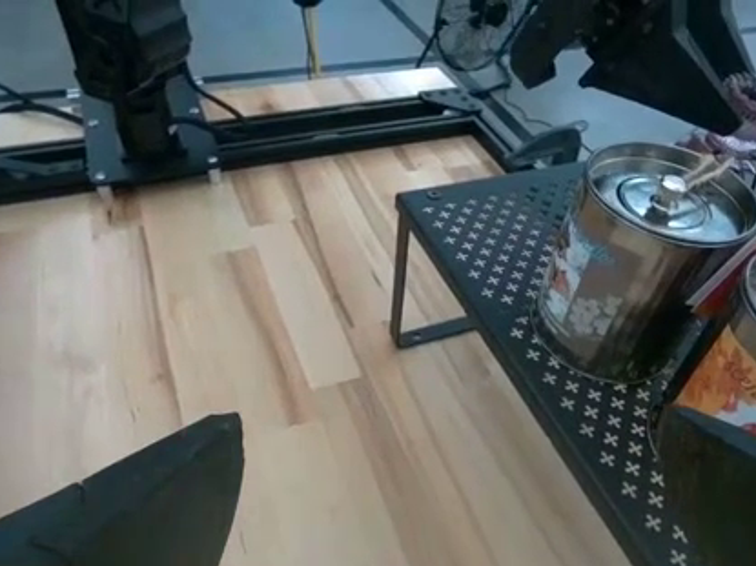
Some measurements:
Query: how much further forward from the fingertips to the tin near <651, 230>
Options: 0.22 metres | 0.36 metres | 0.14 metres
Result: 0.14 metres
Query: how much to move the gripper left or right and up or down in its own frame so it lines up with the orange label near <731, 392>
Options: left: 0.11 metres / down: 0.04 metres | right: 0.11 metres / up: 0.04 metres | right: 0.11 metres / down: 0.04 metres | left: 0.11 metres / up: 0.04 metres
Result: right: 0.11 metres / down: 0.04 metres
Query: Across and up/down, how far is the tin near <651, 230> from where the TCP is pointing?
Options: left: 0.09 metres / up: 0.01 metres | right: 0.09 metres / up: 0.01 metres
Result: right: 0.09 metres / up: 0.01 metres
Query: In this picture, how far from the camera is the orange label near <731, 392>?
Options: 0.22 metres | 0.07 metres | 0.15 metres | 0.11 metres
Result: 0.22 metres
